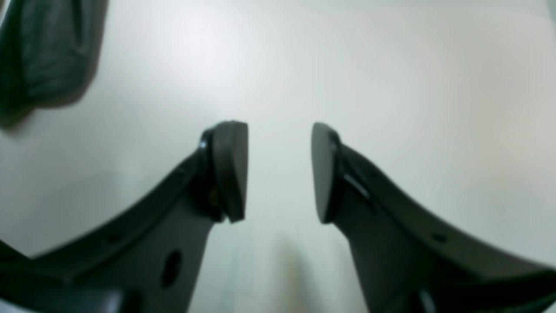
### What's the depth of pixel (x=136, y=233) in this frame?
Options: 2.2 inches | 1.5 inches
2.2 inches

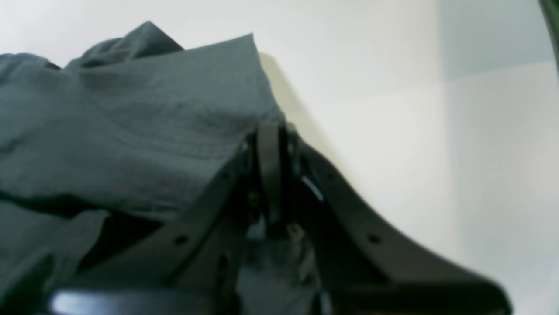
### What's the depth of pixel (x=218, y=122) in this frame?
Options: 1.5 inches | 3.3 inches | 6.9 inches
6.9 inches

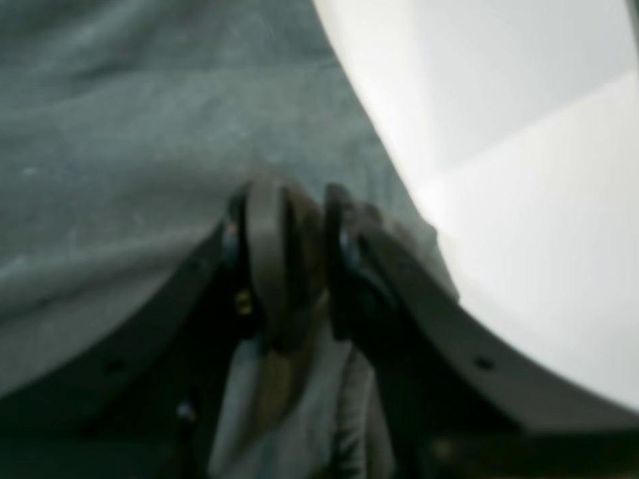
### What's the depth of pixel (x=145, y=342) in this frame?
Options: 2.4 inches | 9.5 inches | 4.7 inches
2.4 inches

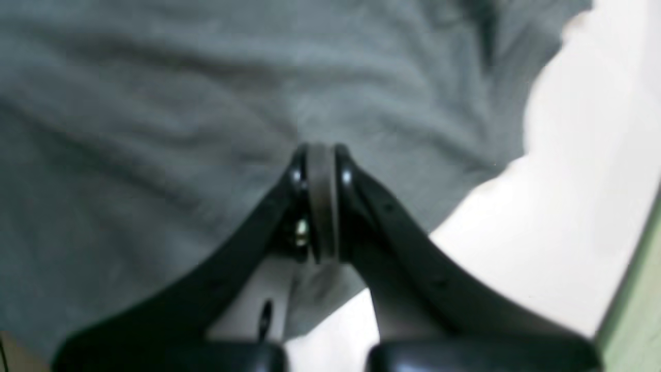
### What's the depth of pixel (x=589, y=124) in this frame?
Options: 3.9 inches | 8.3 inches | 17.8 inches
8.3 inches

